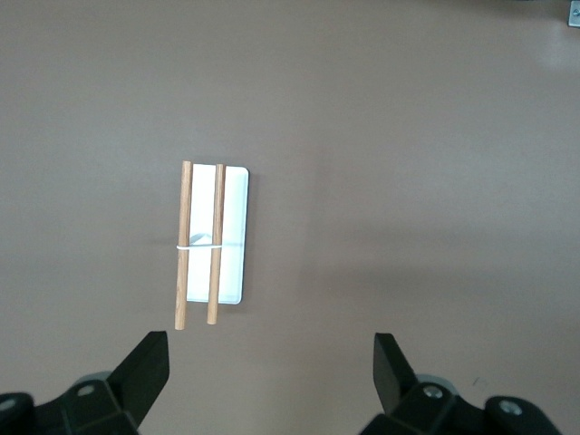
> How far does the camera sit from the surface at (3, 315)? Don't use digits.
Sixty-two centimetres.
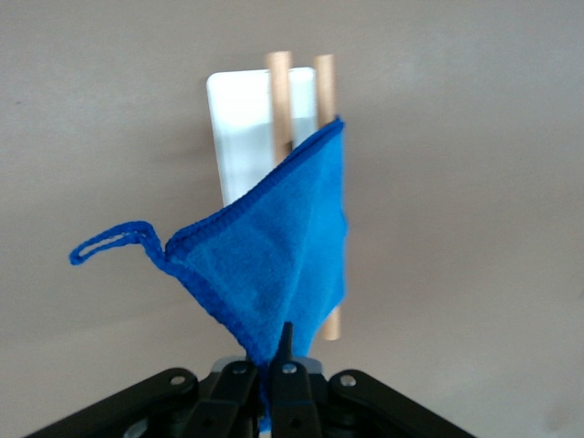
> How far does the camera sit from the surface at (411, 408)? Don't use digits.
Ten centimetres.
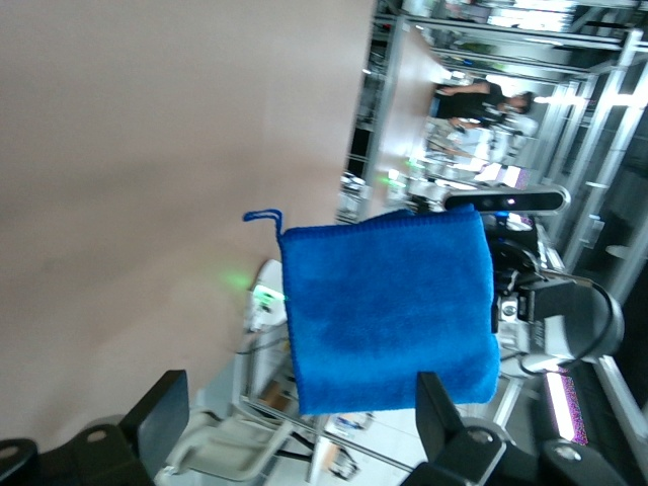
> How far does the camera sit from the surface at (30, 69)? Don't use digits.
Forty-three centimetres.
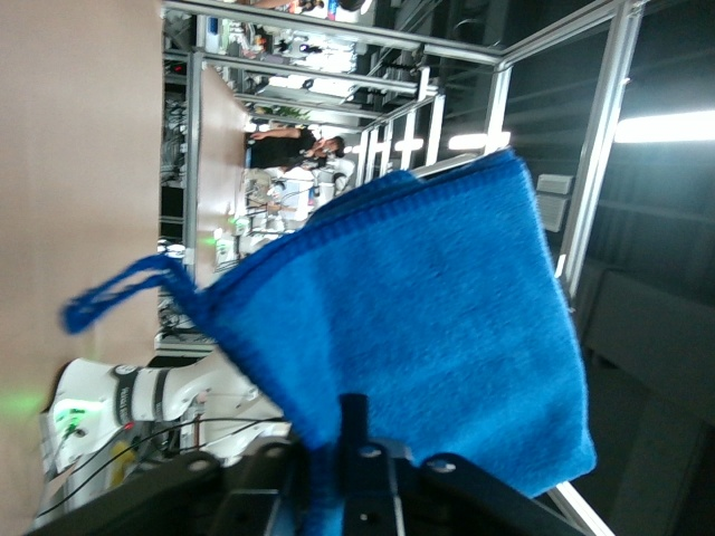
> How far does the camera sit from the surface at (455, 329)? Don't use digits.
Thirteen centimetres.
